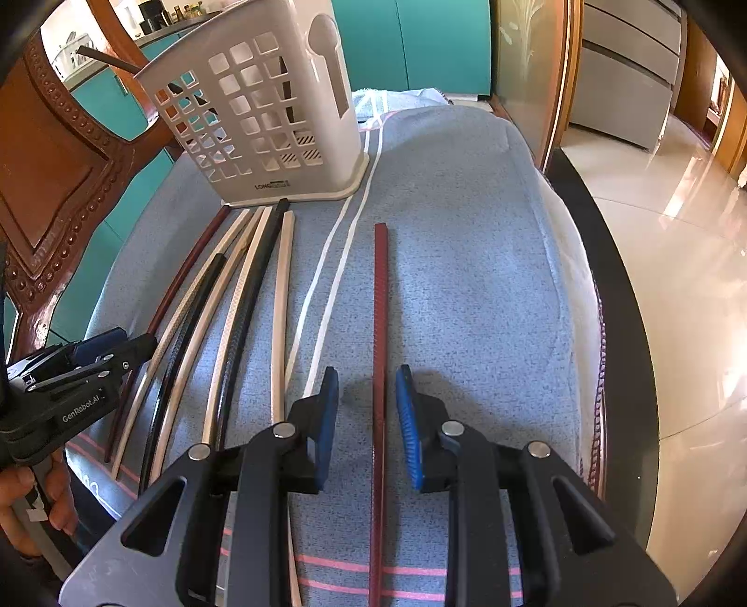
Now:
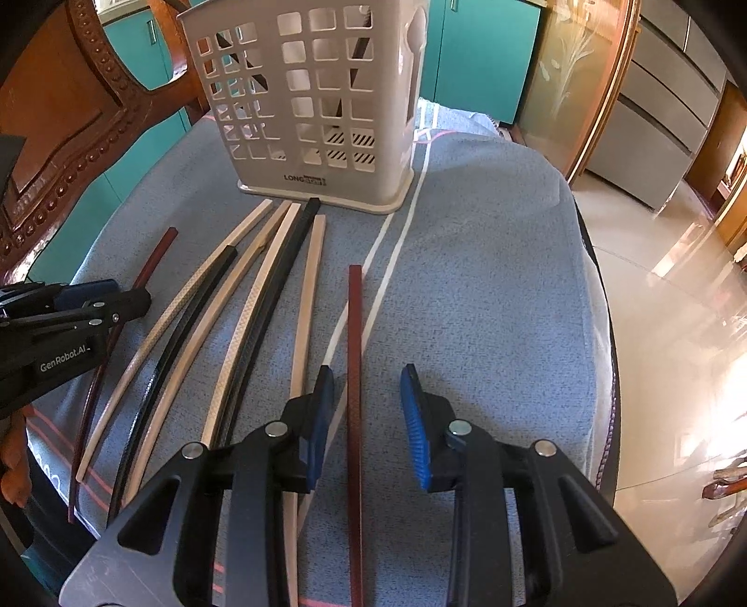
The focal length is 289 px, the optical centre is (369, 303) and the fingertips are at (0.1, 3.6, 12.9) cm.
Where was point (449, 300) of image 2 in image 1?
[402, 256]
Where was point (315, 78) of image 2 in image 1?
[252, 100]
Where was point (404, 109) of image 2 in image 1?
[332, 105]
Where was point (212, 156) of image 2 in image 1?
[195, 183]
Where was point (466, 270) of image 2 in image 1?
[416, 227]
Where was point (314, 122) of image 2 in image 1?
[264, 135]
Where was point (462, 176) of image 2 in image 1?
[409, 147]
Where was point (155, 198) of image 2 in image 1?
[152, 231]
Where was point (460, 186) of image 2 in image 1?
[407, 156]
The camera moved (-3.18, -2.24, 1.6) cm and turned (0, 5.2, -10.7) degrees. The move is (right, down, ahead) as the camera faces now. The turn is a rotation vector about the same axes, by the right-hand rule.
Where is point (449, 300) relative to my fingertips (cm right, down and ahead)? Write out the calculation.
Same point in image 1: (402, 256)
Lens distortion: small
Without the rotation = (402, 256) rotated by (0, -5.2, 10.7) degrees = (384, 261)
Parallax in x = 384 - 449 = -65 px
Pixels from centre = 384 - 369 = 15 px
Depth = (focal length · move right - pixels from centre · move ahead) / parallax = (289 · (-3.18) - 15 · 1.6) / (-65) = (-919.02 - 24) / (-65) = -943.02 / (-65) = 14.5 cm
Right of the camera ≈ 4.2 cm
Down from the camera ≈ -0.1 cm
From the fingertips = (right, down, depth) - fingertips = (4.2, -0.1, 14.5) - (0.1, 3.6, 12.9) = (4.1, -3.7, 1.6) cm
Between the fingers? no
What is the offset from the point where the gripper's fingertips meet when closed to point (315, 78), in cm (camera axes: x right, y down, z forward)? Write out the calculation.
Same point in image 1: (252, 100)
Lens distortion: too large to triangulate
Depth ≈ 11.1 cm
Right of the camera ≈ -2.7 cm
Down from the camera ≈ -11.4 cm
From the fingertips = (right, down, depth) - fingertips = (-2.7, -11.4, 11.1) - (0.1, 3.6, 12.9) = (-2.8, -15.0, -1.8) cm
Between the fingers? no
